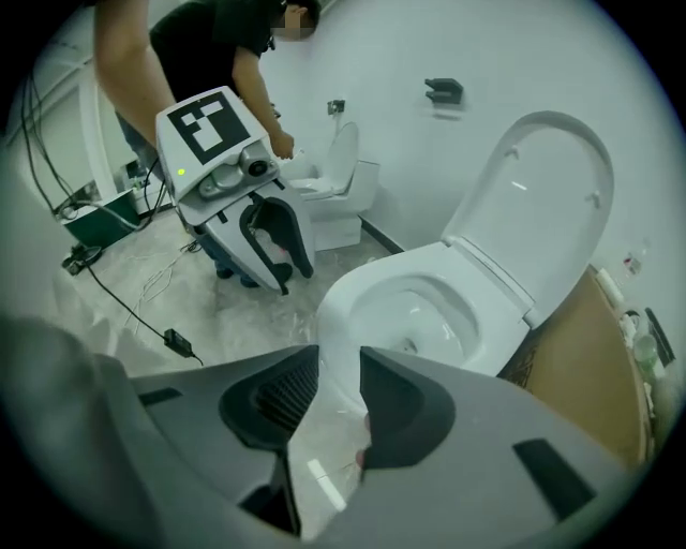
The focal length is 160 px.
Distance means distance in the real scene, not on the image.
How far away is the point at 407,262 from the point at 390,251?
2.795 ft

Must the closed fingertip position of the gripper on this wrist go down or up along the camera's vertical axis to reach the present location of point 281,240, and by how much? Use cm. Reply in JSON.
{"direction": "up", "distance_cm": 8.8}

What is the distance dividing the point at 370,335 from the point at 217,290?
88.6cm

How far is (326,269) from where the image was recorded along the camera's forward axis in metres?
1.000

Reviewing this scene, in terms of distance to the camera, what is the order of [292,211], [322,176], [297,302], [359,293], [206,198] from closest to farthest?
1. [206,198]
2. [292,211]
3. [359,293]
4. [297,302]
5. [322,176]

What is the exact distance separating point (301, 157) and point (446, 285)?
2.070 meters

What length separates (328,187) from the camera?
986 mm

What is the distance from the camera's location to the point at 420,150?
752mm

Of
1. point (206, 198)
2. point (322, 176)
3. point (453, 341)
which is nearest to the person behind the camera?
point (206, 198)

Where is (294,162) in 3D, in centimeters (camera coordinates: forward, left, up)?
(169.7, 57.2, 129.4)

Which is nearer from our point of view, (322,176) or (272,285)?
(272,285)

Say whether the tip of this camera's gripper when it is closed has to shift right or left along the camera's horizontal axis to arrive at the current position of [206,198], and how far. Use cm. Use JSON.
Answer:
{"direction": "left", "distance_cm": 10.5}

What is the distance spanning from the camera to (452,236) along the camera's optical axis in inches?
18.47

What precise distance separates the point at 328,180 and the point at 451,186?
2.463 ft

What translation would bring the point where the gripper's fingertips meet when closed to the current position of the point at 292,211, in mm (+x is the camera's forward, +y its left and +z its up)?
(54, 45, 114)

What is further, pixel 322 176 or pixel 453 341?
pixel 322 176

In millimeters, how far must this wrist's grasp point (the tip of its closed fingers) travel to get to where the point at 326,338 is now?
161

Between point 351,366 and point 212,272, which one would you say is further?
point 212,272

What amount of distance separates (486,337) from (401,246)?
93.9 centimetres

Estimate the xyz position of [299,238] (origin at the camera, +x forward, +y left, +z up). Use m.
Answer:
(0.165, 0.044, 0.033)

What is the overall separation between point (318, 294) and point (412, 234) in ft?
2.368

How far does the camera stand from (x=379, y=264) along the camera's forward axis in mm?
383

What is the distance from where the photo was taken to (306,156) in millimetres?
1725

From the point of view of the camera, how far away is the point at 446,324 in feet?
1.426

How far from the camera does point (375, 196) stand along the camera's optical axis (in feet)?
4.014

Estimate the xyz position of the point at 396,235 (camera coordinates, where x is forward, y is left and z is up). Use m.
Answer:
(1.157, -0.404, 0.258)

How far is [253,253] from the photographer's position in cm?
13.5
